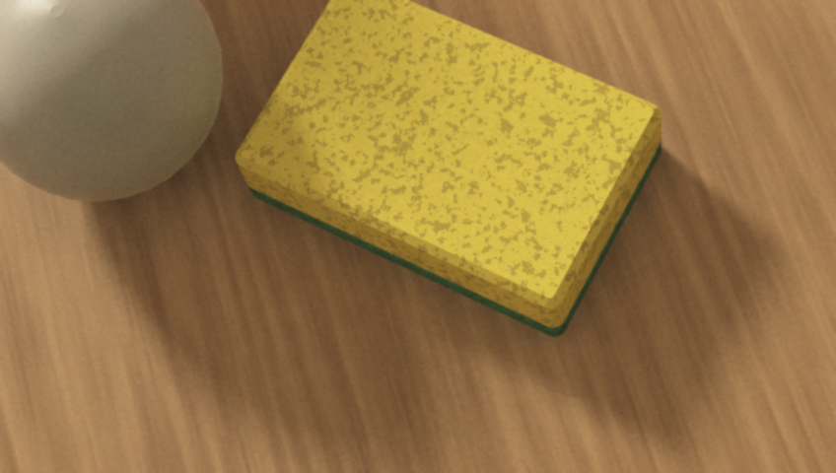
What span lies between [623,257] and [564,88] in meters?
0.047

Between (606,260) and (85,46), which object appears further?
(606,260)

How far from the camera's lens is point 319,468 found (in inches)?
18.92

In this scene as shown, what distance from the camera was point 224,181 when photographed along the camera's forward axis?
51.5 cm

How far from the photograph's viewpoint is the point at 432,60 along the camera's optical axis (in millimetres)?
494

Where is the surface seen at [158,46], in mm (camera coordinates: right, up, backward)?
(-64, 47, -468)

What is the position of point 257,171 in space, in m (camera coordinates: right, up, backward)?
(-0.041, 0.017, -0.490)

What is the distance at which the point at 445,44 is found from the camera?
49.6 centimetres

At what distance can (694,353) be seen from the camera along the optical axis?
1.576 ft

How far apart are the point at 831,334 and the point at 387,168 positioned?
12.0 cm

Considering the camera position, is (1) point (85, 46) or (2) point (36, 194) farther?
(2) point (36, 194)

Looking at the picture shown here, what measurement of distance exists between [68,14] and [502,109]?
0.367 feet

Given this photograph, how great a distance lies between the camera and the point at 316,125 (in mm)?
491

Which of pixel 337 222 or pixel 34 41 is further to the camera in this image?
pixel 337 222

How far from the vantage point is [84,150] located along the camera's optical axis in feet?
1.537

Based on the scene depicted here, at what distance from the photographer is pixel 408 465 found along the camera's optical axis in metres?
0.478

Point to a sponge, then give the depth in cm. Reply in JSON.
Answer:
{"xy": [453, 156], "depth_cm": 48.3}
